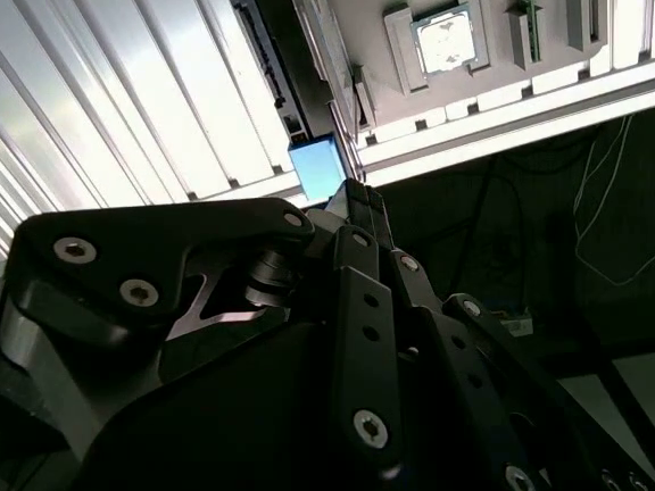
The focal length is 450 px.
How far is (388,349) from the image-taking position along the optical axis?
0.08 m

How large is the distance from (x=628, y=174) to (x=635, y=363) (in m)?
0.81

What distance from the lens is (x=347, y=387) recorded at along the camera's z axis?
0.07 m

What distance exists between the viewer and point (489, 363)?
0.353 feet

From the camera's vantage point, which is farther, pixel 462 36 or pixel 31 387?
pixel 462 36

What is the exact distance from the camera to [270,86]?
18.0 cm

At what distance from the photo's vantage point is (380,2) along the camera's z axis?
0.952ft

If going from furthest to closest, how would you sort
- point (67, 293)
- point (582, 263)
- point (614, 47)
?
point (582, 263)
point (614, 47)
point (67, 293)

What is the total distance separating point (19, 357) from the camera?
0.245 ft

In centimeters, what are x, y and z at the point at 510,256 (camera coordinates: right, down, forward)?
(58.1, 3.5, 143.0)

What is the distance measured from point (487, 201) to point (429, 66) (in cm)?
109.6

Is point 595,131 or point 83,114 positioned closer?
point 83,114

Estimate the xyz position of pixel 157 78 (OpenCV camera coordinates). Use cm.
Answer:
(-12.6, -12.3, 33.0)

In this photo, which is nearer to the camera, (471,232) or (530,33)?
(530,33)

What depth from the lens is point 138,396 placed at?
0.227 feet

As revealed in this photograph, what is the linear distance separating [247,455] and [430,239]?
1374 mm

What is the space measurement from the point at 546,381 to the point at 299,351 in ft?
0.20

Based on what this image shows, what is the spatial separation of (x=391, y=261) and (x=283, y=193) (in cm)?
26.9

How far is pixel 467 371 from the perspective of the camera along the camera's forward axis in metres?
0.09

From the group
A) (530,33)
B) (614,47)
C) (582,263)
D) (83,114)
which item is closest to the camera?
(530,33)

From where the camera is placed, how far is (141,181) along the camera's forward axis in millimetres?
379

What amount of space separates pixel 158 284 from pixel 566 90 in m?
0.35

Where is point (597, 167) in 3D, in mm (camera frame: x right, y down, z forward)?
(764, -220, 1261)
